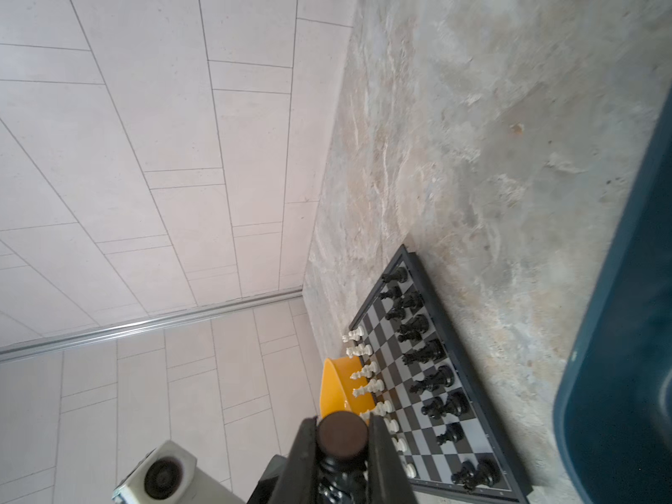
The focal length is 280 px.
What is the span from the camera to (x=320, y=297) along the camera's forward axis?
2.487 ft

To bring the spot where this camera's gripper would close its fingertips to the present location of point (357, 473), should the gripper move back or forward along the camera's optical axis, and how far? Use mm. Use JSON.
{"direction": "back", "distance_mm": 26}

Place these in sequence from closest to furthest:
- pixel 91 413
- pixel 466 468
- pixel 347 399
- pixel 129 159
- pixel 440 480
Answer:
pixel 466 468 → pixel 440 480 → pixel 347 399 → pixel 129 159 → pixel 91 413

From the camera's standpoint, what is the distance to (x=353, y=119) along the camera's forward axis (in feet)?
1.468

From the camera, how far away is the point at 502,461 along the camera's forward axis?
0.224 m

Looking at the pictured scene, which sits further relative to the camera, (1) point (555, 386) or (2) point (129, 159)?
(2) point (129, 159)

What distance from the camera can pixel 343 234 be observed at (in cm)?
55.2

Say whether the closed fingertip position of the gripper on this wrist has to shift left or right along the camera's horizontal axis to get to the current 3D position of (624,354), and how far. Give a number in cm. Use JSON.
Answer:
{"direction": "right", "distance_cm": 14.7}

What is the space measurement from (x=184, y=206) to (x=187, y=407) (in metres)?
0.530

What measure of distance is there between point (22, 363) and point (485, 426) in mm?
1103

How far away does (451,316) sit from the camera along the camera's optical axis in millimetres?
295

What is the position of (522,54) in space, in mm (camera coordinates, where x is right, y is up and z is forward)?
(130, 127, 200)

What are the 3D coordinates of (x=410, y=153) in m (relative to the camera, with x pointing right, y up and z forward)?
(0.086, 0.104, 0.329)

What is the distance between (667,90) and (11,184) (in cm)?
73.2

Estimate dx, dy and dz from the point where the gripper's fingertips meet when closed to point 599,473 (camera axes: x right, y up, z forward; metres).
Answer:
(0.134, -0.050, 0.043)

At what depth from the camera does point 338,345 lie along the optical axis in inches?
26.28

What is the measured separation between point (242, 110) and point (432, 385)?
48.0 centimetres

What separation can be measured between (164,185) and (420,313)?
0.507 metres

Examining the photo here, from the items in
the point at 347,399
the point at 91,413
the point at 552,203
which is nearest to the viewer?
the point at 552,203

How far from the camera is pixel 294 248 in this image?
82.7 centimetres

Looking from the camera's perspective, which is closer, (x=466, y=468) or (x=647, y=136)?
(x=647, y=136)

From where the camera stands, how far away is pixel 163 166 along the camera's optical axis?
518 millimetres

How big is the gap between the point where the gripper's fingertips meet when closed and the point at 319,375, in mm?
853

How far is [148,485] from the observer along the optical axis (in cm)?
17.3

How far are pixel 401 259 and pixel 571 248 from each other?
172mm

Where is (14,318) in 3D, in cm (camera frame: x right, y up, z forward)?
(-74.7, -14.5, 67.5)
